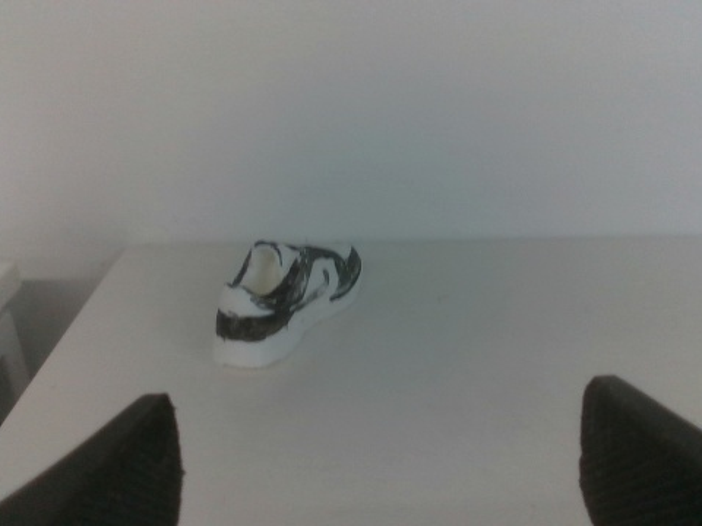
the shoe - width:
8.1 cm
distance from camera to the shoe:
48.4 cm
